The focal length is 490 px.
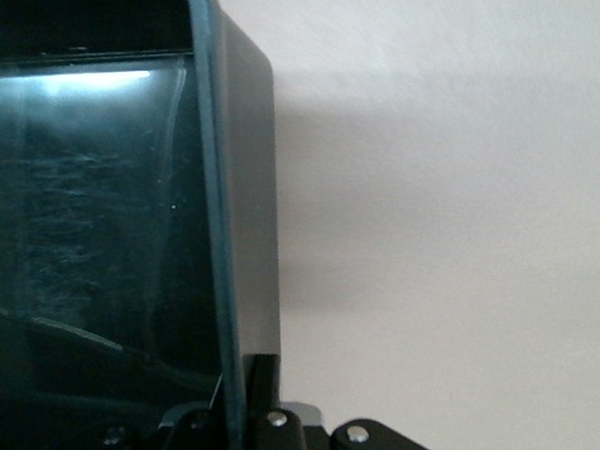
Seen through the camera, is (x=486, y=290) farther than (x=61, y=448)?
Yes

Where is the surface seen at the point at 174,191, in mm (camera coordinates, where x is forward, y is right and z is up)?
(198, -51, 14)

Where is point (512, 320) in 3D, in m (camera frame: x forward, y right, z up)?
(0.280, 0.119, -0.053)

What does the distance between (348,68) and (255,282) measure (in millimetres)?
147

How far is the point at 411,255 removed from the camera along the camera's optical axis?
0.269 meters

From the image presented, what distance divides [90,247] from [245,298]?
0.384 feet

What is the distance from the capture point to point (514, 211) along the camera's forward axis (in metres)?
0.262

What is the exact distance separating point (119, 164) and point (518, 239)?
20.6cm

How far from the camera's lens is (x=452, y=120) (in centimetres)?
24.8

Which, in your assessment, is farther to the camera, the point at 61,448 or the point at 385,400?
the point at 385,400

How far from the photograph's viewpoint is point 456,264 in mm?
270

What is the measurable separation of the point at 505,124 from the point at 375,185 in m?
0.072

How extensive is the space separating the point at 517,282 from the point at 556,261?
0.023 metres

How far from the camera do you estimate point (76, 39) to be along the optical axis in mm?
157

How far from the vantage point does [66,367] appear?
0.222m

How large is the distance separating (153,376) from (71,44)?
0.470 ft

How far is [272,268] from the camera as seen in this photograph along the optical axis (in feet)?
0.529

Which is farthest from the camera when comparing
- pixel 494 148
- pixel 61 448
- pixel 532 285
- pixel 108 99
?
pixel 532 285

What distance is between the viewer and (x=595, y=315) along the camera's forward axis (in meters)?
0.279

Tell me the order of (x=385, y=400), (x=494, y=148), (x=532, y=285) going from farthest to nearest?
(x=385, y=400) → (x=532, y=285) → (x=494, y=148)

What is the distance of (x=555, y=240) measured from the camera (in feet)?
0.874

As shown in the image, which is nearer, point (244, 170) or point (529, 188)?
point (244, 170)

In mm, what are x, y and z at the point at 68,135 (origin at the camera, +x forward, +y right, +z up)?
(194, -94, 36)
